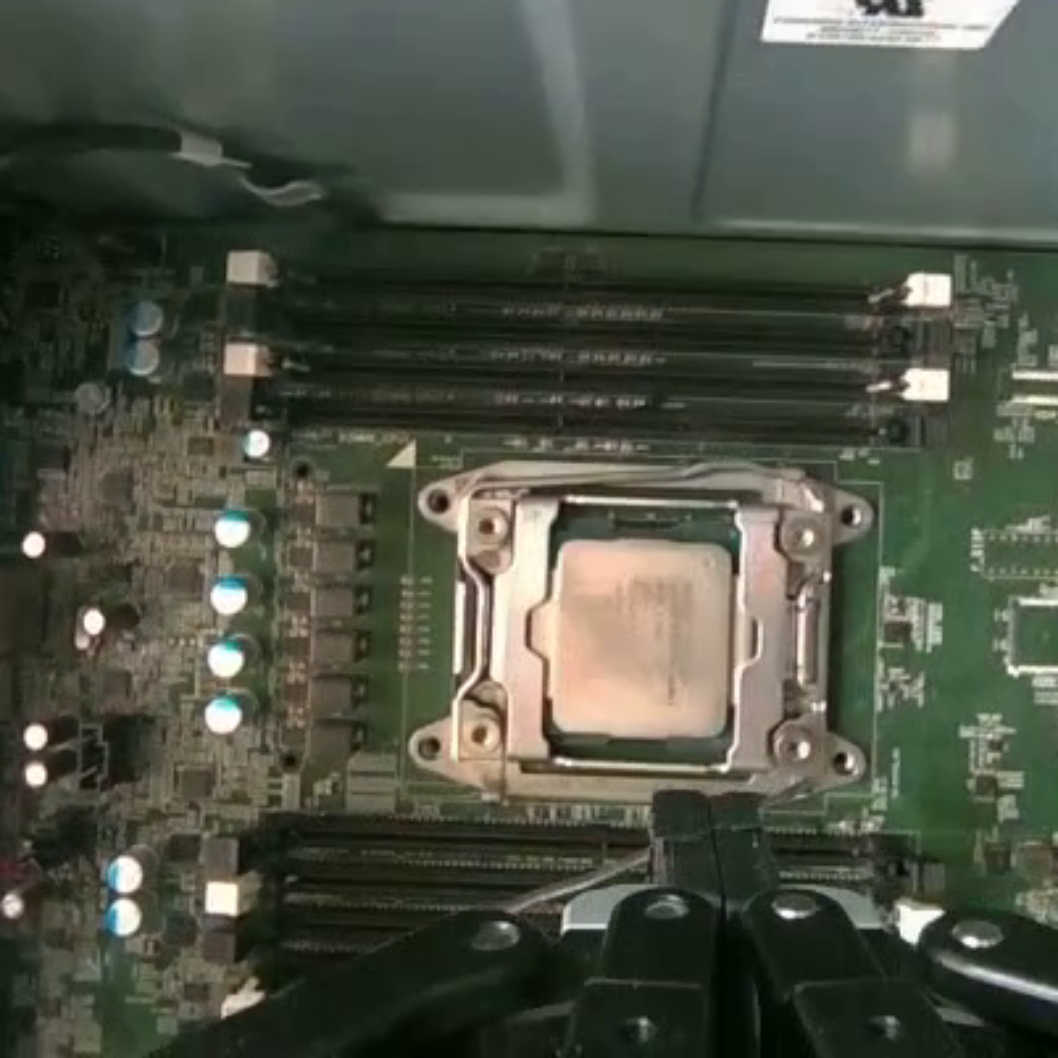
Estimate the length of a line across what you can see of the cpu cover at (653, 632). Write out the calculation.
Real span ≈ 8.1 cm
Endpoints: (460, 626), (826, 638)
Apparent span = √((826 − 460)² + (638 − 626)²) = 366 px
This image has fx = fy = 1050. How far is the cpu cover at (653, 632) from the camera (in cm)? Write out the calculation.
Distance = focal length × real span ÷ apparent span = 1050 × 8.1 ÷ 366 = 23.2 cm
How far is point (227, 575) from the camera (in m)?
0.24
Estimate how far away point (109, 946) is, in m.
0.23
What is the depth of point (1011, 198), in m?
0.21
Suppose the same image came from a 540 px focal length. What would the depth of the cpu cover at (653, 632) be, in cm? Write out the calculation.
Distance = focal length × real span ÷ apparent span = 540 × 8.1 ÷ 366 = 12.0 cm
